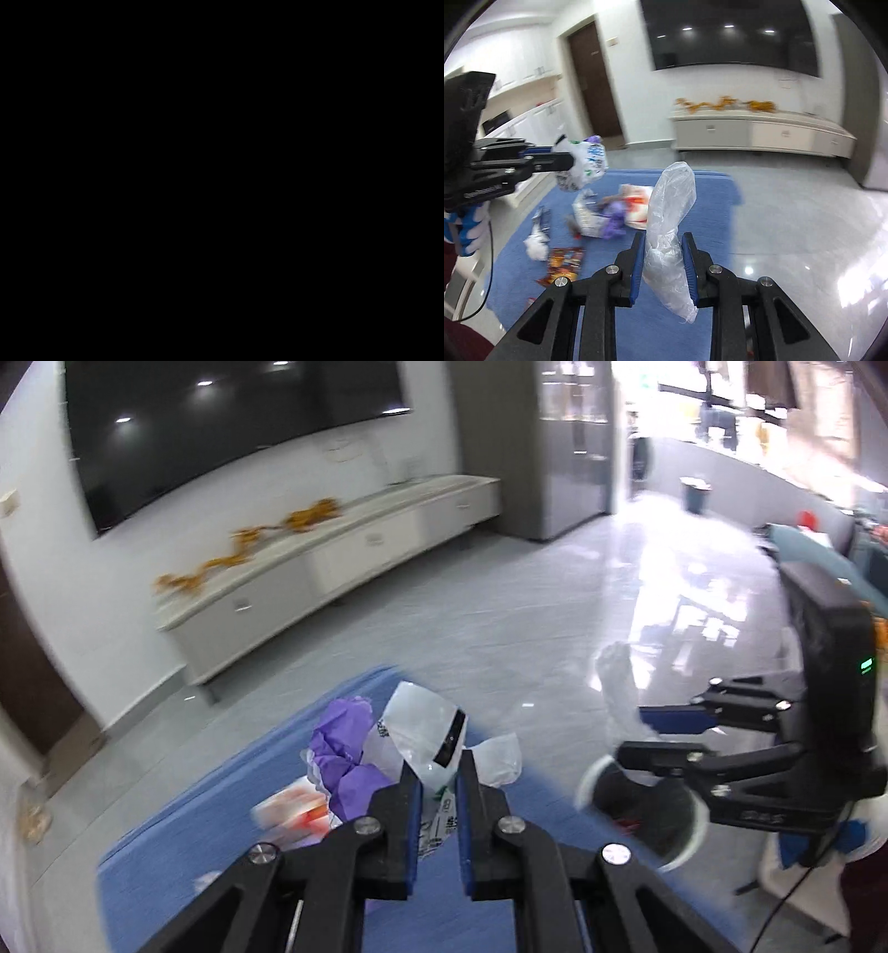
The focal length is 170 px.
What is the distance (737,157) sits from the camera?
137.4 centimetres

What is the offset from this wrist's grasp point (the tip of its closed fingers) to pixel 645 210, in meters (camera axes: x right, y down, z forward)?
(-0.035, -0.004, 0.195)

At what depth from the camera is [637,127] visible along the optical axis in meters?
1.665

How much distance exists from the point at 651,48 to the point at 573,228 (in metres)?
1.468

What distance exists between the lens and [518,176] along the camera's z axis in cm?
8.8

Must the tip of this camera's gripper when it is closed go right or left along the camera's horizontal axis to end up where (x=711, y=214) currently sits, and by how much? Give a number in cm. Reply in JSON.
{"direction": "right", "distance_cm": 9.5}

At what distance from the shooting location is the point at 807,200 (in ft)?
2.740

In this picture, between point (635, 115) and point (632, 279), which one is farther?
point (635, 115)

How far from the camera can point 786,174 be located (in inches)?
42.49

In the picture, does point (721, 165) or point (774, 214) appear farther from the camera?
point (721, 165)

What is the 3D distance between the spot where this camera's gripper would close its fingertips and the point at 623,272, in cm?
5.5

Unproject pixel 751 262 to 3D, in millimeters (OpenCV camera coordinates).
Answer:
(396, 312, 654)

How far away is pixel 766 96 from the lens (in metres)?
1.098

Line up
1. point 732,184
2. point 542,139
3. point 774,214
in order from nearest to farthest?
1. point 732,184
2. point 774,214
3. point 542,139

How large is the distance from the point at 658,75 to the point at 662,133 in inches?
23.14

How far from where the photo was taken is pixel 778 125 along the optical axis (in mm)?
1009

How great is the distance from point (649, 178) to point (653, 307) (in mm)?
332

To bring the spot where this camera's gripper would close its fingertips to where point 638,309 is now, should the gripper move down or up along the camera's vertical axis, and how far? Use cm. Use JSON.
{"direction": "down", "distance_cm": 13.3}

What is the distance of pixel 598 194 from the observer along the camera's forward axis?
0.455 m

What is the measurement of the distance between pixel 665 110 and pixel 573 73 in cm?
176.4

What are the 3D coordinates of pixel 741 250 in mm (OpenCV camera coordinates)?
(373, 268, 718)

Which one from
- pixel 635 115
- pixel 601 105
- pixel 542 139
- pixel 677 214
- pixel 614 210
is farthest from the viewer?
pixel 601 105

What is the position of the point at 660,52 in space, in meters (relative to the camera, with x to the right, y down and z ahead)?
(-0.020, -1.155, 1.046)

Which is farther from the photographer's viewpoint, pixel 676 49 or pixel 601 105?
pixel 601 105

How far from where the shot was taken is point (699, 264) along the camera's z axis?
0.273ft

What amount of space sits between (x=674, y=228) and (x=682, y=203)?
0.020 meters

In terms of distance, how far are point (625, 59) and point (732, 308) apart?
1.766 metres
